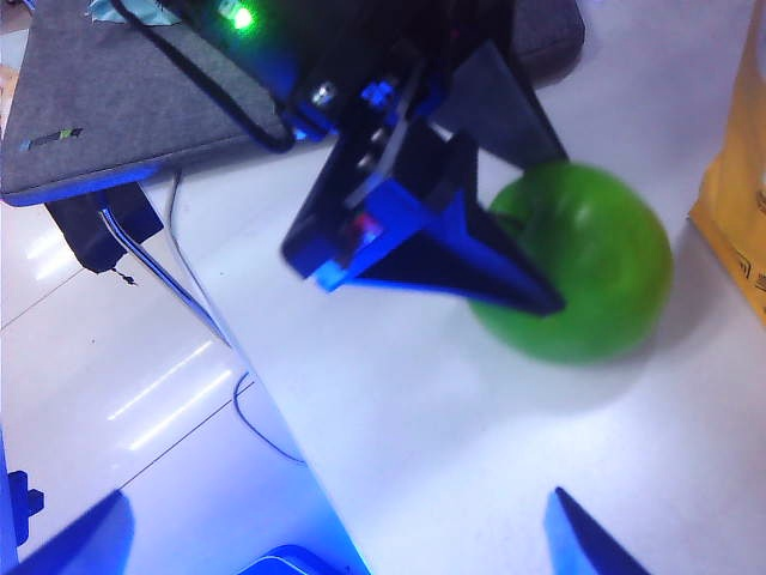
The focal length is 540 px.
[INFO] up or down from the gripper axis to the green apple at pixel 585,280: down
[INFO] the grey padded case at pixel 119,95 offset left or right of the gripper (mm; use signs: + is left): 192
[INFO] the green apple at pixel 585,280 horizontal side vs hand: right
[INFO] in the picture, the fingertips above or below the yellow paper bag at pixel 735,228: below
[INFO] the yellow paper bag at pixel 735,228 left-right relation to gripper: right
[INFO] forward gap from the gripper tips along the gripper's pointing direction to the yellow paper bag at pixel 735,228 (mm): 134
